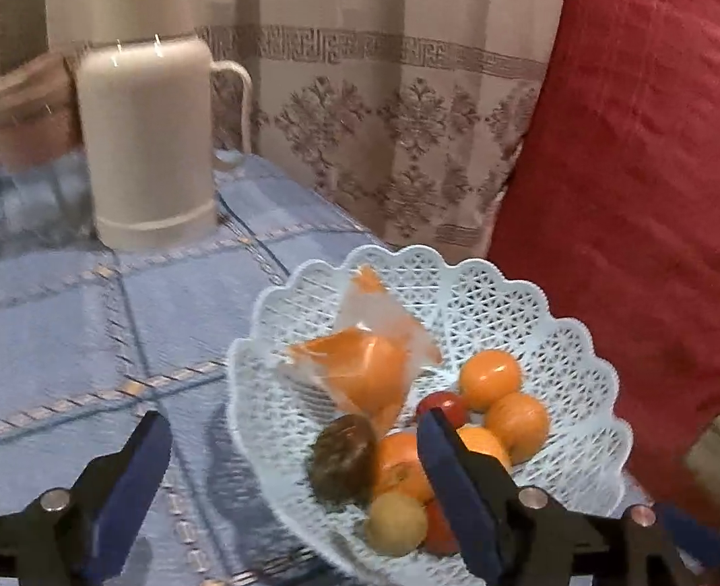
Input: For this image, is the surface at (623, 450) less than 40 cm away from the camera? (Y/N)
Output: Y
Input: What's the camera depth reading for the surface at (310, 436) (cm)?
Output: 21.0 cm
Input: how about the surface at (51, 308), is it farther than 50 cm from the camera
(Y/N)
Output: N
Input: From the surface at (310, 436), how far is the surface at (213, 395) (cm)?
Output: 6.5 cm
Input: how far between the surface at (374, 278) and the surface at (51, 308)
Measure in cm.
Output: 24.1 cm
Input: camera to the surface at (213, 395) distance pls
Measure in cm.
Output: 22.8 cm
Input: Do you think the surface at (492, 376) or the surface at (367, 539) is closer to the camera?
Output: The surface at (367, 539)
